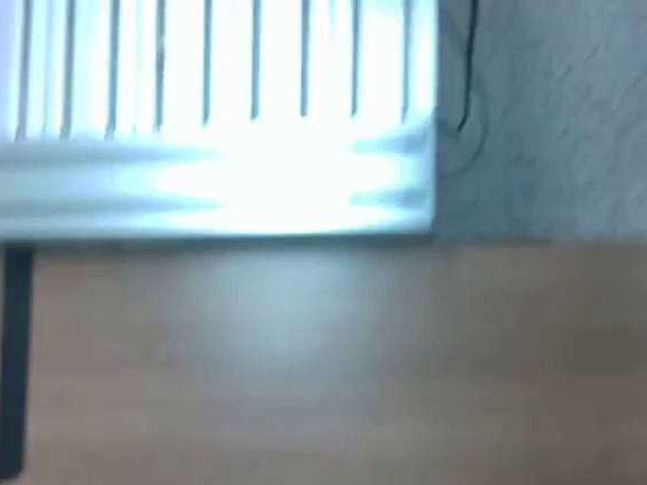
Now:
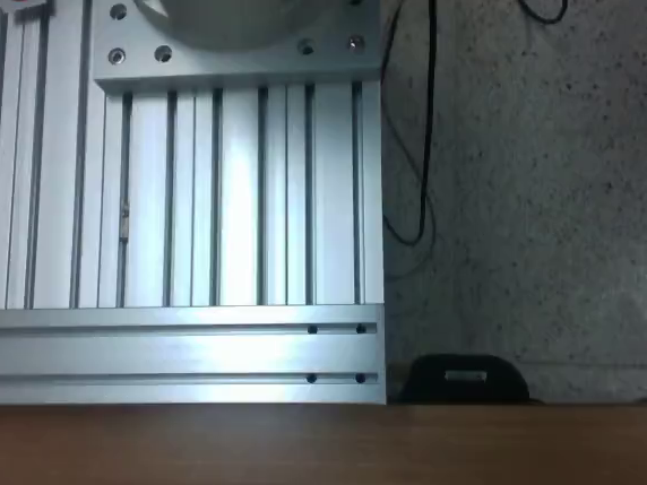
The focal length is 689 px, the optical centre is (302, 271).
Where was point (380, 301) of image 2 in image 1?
[428, 119]
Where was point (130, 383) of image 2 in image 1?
[167, 210]
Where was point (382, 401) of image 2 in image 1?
[427, 225]
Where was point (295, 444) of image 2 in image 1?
[336, 284]
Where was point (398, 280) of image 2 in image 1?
[445, 179]
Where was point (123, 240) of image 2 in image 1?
[160, 63]
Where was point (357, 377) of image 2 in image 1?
[402, 201]
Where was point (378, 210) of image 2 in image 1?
[428, 22]
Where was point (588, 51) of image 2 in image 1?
out of view
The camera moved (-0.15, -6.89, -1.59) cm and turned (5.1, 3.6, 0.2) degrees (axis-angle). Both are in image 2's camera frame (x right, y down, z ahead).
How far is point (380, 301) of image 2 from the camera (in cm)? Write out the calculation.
In image 1: (428, 119)
Lens distortion: small
Without the rotation = (428, 119) rotated by (-5.1, -3.6, -0.2) degrees = (382, 183)
Shift in y = 183 − 301 = -118 px
Pixels from centre = 183 − 271 = -88 px
Depth = (focal length × move down − pixels from centre × move ahead) / shift = (689 × (-6.89) − (-88) × (-1.59)) / (-118) = (-4747.21 − 139.92) / (-118) = -4887.13 / (-118) = 41.4 cm
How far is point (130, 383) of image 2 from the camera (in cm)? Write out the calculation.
In image 1: (167, 210)
Lens distortion: small
Without the rotation = (167, 210) rotated by (-5.1, -3.6, -0.2) degrees = (122, 272)
Shift in y = 272 − 383 = -111 px
Pixels from centre = 272 − 271 = 1 px
Depth = (focal length × move down − pixels from centre × move ahead) / shift = (689 × (-6.89) − 1 × (-1.59)) / (-111) = (-4747.21 − (-1.59)) / (-111) = -4745.62 / (-111) = 42.8 cm
